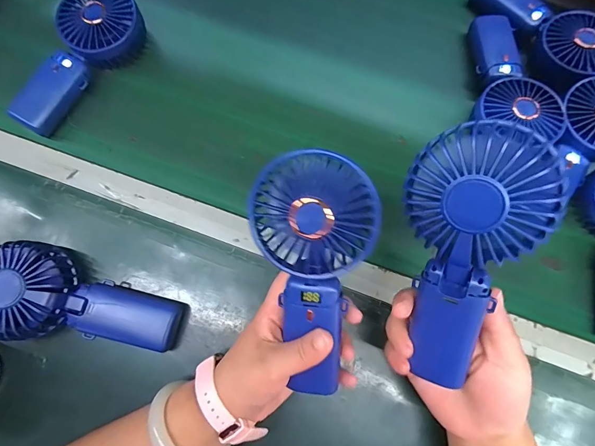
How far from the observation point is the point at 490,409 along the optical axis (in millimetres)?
248

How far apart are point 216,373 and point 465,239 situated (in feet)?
0.669

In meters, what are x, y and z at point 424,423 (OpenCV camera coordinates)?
(0.114, 0.180, 0.315)

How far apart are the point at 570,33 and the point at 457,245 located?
0.361 metres

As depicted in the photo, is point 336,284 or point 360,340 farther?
point 360,340

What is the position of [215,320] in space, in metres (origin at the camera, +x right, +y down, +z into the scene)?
(-0.078, 0.093, 0.332)

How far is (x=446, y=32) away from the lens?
0.488 meters

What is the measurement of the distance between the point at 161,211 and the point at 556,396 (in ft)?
1.506

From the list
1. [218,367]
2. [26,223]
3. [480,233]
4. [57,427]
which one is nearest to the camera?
[480,233]

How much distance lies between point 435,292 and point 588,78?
328mm

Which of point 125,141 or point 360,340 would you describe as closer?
point 360,340

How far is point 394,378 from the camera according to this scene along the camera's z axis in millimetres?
326

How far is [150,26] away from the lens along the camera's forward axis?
1.368ft

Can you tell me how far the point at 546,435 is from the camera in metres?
0.321

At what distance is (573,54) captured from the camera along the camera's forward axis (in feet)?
1.306

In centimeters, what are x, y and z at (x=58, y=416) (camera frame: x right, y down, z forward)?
(-21.8, 17.6, 31.2)

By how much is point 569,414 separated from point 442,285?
22.1 centimetres

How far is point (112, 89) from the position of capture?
1.361 feet

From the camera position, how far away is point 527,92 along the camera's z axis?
383 millimetres

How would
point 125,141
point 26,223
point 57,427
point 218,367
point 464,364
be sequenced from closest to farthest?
point 464,364
point 218,367
point 57,427
point 26,223
point 125,141

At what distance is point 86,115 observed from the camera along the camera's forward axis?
408mm

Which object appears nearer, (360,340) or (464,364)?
(464,364)

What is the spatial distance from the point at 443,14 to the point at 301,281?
1.435ft
